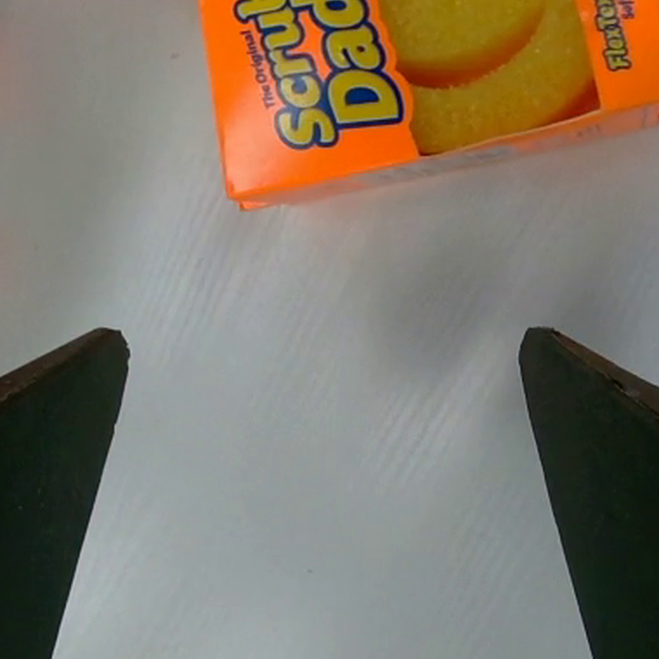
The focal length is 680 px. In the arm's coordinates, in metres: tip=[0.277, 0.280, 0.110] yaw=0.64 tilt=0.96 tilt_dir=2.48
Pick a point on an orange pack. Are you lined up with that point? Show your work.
Orange pack: pixel (430, 2)
Going straight down, the gripper lands at: (413, 319)
Offset right in the picture ≈ 0.015 m
Offset up in the picture ≈ 0.094 m
Picture right, in the arm's axes = (cos(yaw), sin(yaw)) = (cos(0.64), sin(0.64)) = (0.802, 0.597)
Picture up, in the arm's axes = (-sin(yaw), cos(yaw)) = (-0.597, 0.802)
Move = offset right * picture right + offset up * picture up = 0.015 * (0.802, 0.597) + 0.094 * (-0.597, 0.802) = (-0.044, 0.084) m
Target = tip + move = (0.277, 0.280) + (-0.044, 0.084) = (0.233, 0.364) m
Distance to move = sqrt((-0.044)^2 + 0.084^2) = 0.095 m
Lined up (within 0.02 m)? 0.095 >= 0.02, so no
